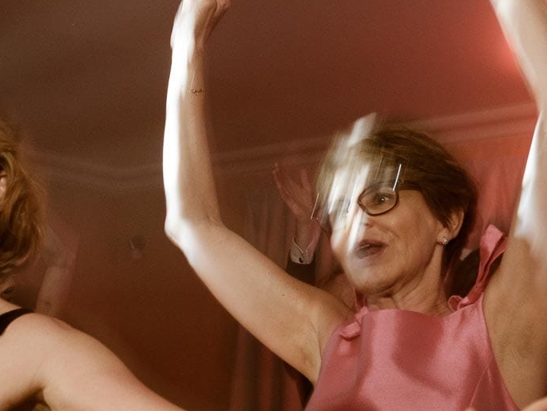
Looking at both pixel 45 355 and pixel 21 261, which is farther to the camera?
pixel 21 261

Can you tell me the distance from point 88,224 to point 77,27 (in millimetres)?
2884

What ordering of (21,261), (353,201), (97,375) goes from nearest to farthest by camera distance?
1. (97,375)
2. (21,261)
3. (353,201)

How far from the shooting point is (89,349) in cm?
109

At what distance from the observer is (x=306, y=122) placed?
222 inches

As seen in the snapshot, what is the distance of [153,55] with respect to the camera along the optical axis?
180 inches

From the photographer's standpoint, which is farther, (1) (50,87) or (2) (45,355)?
(1) (50,87)

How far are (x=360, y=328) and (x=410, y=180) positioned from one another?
0.27 m

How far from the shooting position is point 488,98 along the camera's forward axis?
5226 mm

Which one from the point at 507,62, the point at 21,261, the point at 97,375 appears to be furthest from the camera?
the point at 507,62

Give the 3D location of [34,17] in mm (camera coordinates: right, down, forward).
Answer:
(-994, -783, 4121)

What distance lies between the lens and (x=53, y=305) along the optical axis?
9.60 ft

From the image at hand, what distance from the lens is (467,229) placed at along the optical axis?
1.80 meters

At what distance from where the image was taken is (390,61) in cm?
466

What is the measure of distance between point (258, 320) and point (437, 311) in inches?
11.3

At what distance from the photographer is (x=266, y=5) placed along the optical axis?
4.00 m

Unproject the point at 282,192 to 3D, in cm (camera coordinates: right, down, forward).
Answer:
(2, -3, 250)

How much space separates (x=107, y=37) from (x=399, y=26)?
121cm

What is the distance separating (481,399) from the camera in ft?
4.87

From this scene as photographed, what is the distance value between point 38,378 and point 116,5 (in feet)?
10.1

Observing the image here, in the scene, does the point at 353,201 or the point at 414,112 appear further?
the point at 414,112

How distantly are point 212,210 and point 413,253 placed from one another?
1.10 feet

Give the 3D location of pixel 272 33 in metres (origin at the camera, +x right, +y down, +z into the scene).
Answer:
(-0.02, -0.72, 4.32)
